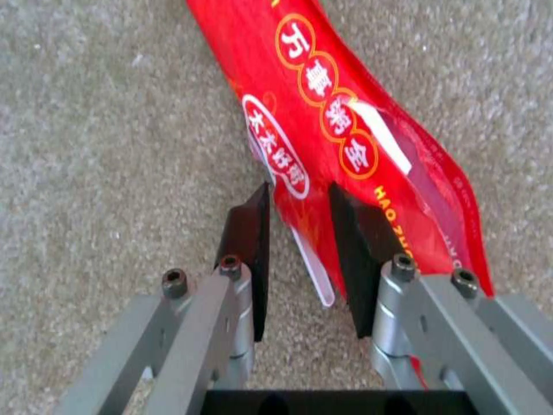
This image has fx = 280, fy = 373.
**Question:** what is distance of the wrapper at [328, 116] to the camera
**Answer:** 12.2 centimetres

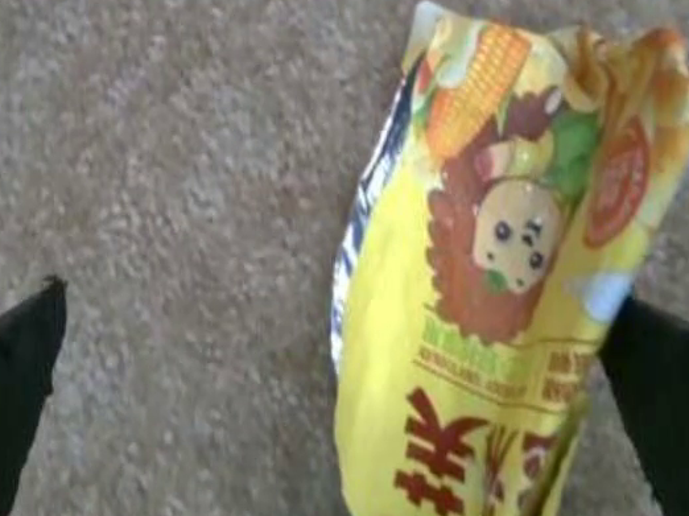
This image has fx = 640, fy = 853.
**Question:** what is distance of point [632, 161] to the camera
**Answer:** 11.4 centimetres

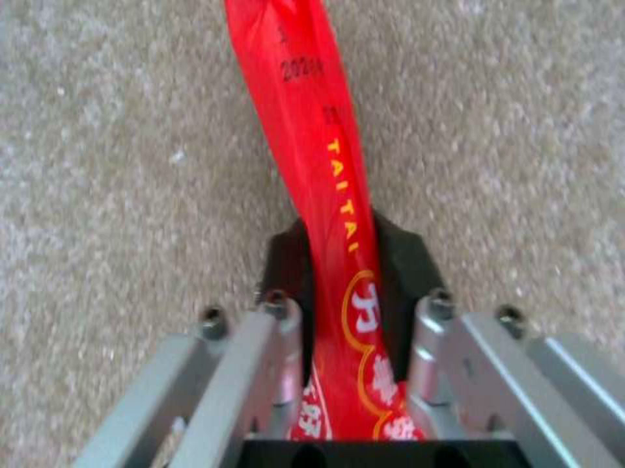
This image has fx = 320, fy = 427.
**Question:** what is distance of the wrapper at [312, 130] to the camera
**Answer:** 9.8 centimetres

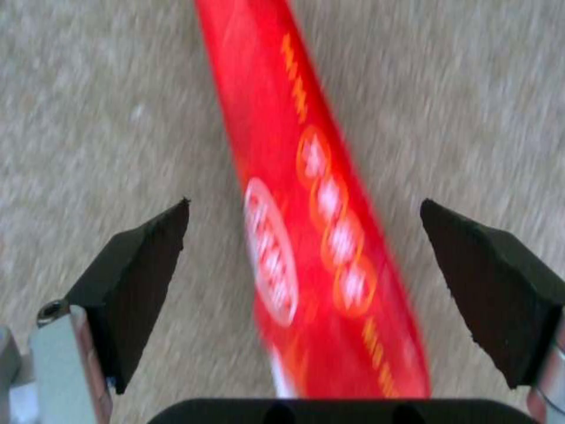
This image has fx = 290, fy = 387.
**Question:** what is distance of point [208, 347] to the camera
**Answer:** 14.8 centimetres

